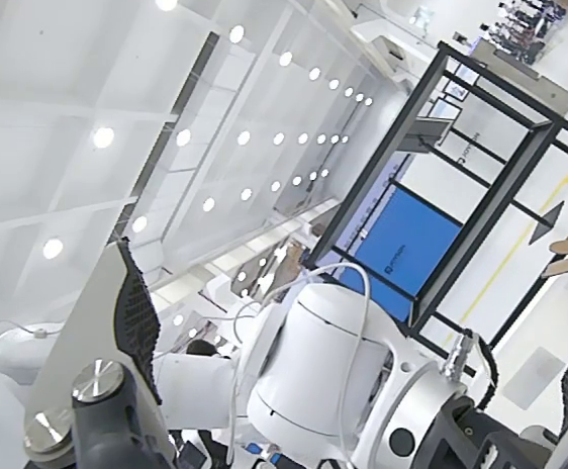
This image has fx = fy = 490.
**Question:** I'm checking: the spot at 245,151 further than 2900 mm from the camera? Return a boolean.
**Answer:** True

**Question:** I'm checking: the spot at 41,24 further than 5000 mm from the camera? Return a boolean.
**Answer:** False

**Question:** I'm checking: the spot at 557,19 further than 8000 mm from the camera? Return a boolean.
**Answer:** False

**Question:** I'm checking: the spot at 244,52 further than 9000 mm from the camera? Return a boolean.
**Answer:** False

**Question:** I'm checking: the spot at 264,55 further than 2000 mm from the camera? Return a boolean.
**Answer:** True

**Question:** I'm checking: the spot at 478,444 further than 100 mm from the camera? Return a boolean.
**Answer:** True

